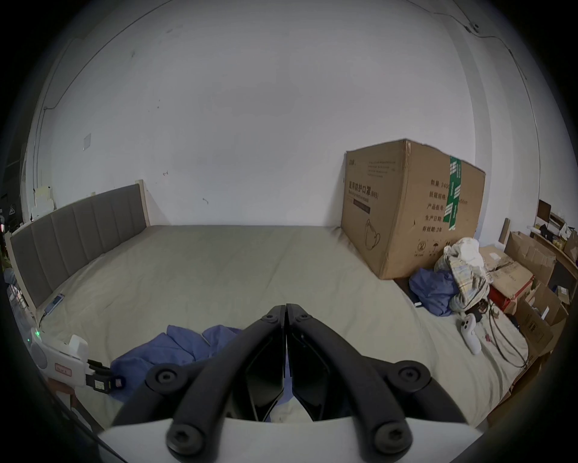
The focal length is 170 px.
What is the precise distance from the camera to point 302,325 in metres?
0.078

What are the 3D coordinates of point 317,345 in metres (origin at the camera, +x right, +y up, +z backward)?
(0.012, -0.049, -0.063)

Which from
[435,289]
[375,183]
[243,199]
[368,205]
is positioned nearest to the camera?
[435,289]

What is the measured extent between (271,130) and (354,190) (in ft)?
2.002

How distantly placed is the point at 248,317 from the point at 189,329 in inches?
6.40

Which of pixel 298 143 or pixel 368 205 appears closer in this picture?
pixel 368 205

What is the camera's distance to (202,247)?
0.778 metres

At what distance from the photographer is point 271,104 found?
0.864m

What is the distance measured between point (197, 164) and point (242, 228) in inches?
21.39

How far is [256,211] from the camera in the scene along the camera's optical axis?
111.0cm

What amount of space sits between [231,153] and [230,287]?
83.5 cm

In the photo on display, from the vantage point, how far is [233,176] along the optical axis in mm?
1027

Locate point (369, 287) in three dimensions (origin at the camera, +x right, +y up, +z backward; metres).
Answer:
(0.277, -0.189, -0.528)

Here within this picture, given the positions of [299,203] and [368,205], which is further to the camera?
[299,203]

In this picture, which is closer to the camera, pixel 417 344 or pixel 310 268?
pixel 417 344

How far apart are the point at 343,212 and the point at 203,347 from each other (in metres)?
1.020

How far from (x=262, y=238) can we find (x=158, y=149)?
3.465 feet

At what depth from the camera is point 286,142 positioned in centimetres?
95.6

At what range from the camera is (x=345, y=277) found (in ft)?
1.909

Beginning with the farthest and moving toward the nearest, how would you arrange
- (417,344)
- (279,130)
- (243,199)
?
(243,199) → (279,130) → (417,344)

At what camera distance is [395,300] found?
17.87 inches

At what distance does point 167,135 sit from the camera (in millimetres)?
899

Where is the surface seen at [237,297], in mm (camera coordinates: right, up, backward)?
(-157, -197, -478)
